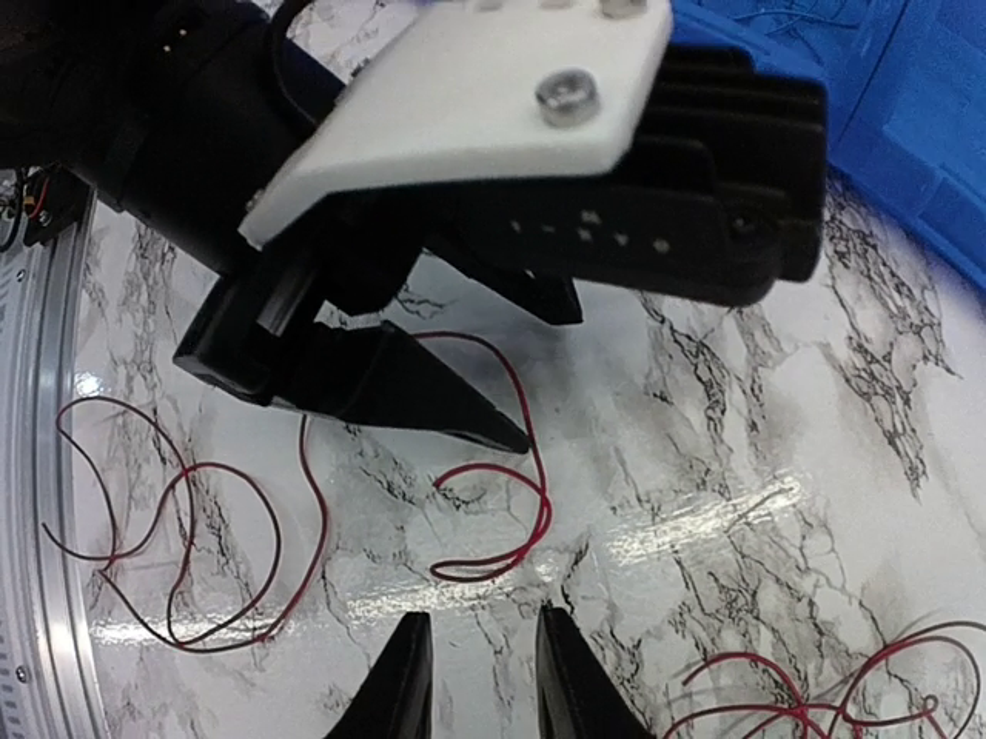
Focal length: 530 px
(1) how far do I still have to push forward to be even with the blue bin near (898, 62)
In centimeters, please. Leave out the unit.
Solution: 9.6
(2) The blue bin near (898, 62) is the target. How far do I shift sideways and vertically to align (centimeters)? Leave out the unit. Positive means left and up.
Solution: -14.7, +12.9
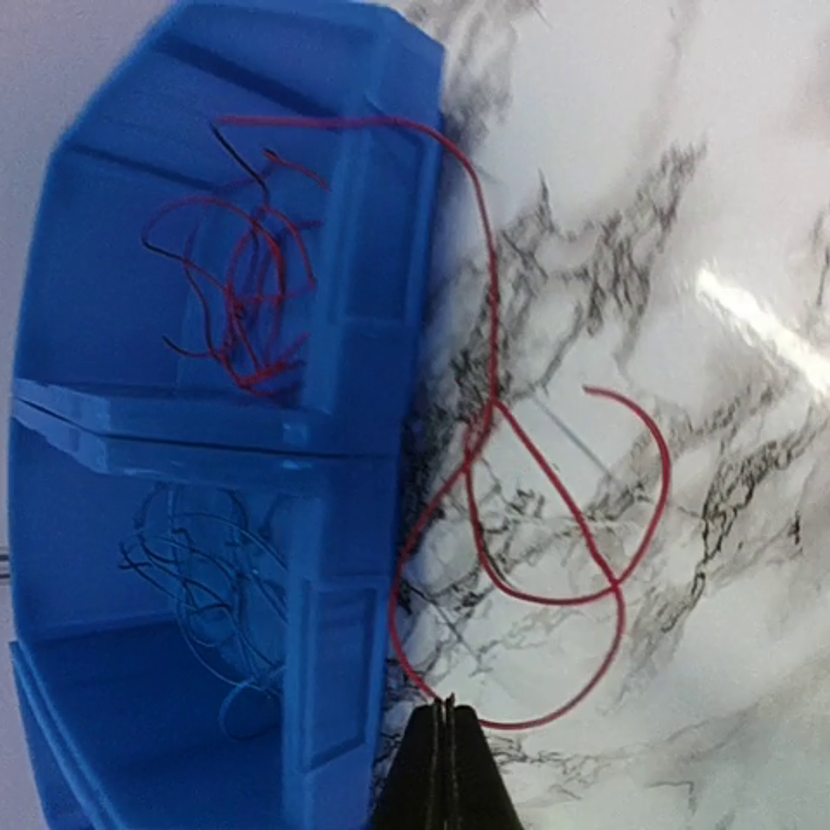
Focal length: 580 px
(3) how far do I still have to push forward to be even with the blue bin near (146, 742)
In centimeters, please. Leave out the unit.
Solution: 7.0
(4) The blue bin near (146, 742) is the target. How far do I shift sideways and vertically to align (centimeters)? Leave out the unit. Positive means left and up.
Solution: +13.0, -12.6
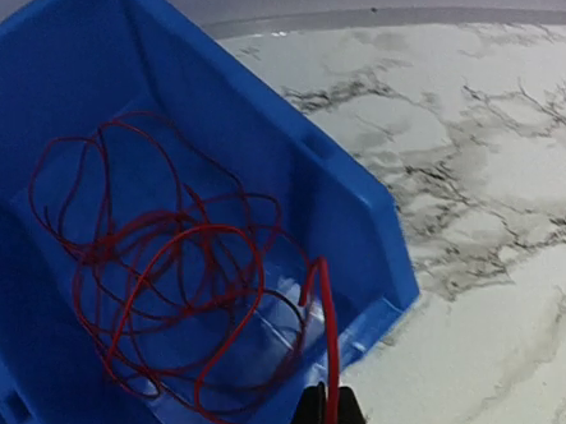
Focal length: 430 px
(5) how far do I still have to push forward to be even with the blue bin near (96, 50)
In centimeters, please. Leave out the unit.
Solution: 17.7
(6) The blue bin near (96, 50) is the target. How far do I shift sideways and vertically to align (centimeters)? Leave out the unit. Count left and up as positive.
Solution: +13.9, +6.4
